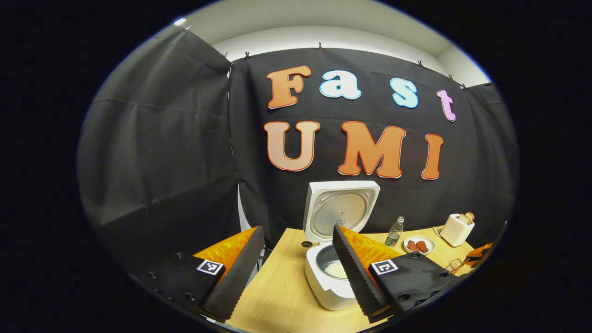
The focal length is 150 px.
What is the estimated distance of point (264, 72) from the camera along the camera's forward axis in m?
0.790

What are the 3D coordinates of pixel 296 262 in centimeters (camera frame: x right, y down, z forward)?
(0.2, 45.6, 50.3)

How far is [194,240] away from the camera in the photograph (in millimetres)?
485

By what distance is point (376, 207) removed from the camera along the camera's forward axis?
28.16 inches

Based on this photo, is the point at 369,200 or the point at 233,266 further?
the point at 369,200

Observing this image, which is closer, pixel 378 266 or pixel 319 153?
pixel 378 266

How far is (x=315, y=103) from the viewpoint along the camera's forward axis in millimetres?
742

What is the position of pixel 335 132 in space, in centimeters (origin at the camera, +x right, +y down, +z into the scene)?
(20.6, -20.6, 73.4)

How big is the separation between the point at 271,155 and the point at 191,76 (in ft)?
2.381

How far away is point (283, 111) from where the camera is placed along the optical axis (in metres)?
0.797

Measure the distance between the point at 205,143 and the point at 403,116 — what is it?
1.081 meters

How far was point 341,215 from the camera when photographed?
1.375ft

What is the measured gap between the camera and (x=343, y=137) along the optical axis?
2.379 feet

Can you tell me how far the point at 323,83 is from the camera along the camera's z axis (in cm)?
71.3

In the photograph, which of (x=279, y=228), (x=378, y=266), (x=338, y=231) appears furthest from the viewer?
(x=279, y=228)

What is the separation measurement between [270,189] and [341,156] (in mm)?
493

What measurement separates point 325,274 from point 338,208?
0.222 meters

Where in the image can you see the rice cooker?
[330, 282]
